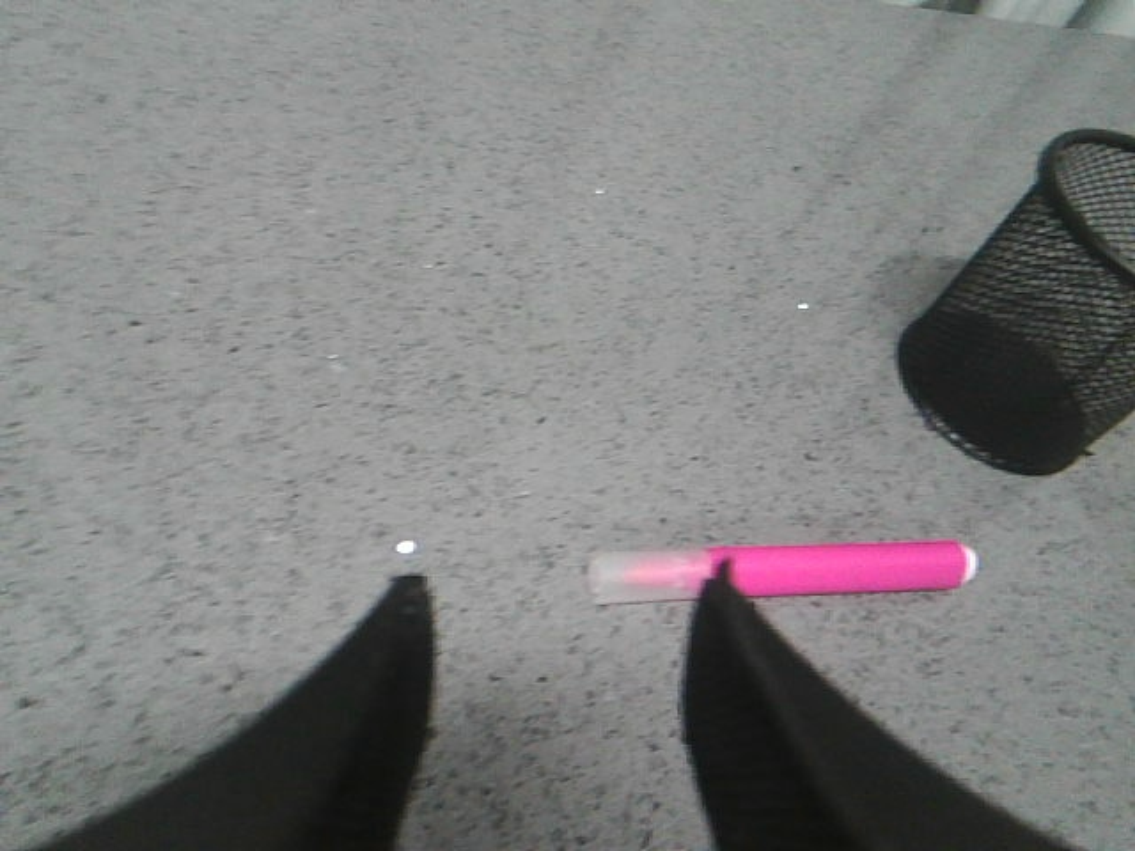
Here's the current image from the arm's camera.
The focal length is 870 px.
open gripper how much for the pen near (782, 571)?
1.5cm.
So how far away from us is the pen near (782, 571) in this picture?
26.9cm.
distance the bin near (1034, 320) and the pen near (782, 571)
12.4cm.
